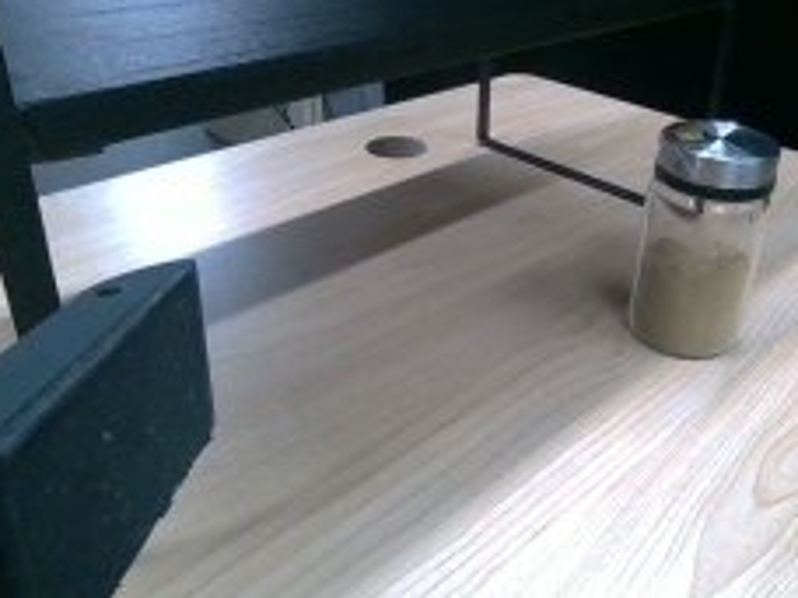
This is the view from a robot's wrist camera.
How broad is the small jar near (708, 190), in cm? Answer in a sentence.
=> From the image, the width of the small jar near (708, 190) is estimated at 6.8 centimetres.
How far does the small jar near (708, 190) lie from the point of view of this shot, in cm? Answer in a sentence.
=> The small jar near (708, 190) appears at a camera distance of 43.0 centimetres.
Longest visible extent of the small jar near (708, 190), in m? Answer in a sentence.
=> From one end to the other, the small jar near (708, 190) is roughly 0.147 metres.
